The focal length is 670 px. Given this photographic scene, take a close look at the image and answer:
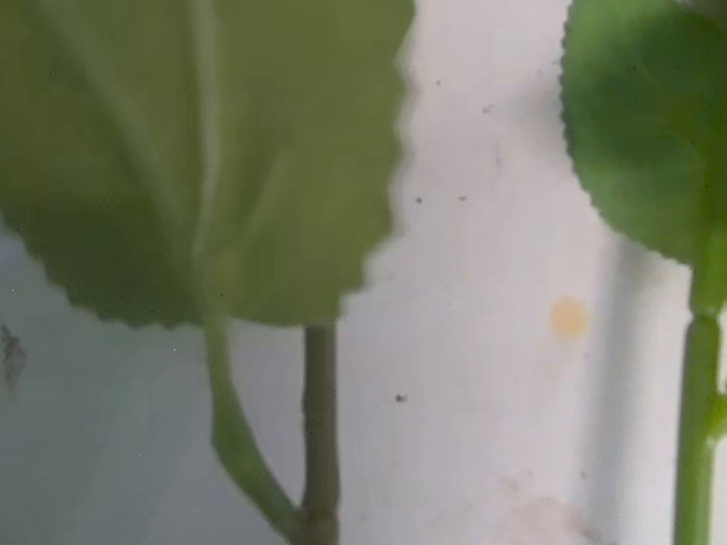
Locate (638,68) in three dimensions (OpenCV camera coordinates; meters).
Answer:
(0.043, -0.030, 0.107)

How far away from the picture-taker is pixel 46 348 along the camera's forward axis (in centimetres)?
9.0

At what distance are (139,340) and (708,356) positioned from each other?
0.272ft

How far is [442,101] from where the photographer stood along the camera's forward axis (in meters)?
0.101

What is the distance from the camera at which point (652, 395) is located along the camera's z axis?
0.354 ft

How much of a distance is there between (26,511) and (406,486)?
5.3 cm

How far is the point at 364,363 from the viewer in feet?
0.324

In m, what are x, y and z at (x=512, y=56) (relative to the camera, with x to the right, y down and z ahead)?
(0.022, -0.031, 0.104)

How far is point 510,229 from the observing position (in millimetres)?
104

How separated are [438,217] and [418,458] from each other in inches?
1.32

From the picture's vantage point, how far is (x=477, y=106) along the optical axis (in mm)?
103

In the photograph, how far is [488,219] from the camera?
0.103 metres

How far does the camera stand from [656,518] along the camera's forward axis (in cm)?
10.8

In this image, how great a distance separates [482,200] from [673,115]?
0.106 feet

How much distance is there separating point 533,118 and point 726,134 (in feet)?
0.092

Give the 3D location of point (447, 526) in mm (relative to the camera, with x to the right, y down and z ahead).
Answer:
(12, 35, 101)

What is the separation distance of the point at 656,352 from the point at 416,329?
3.9cm

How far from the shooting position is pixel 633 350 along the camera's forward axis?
0.107 m
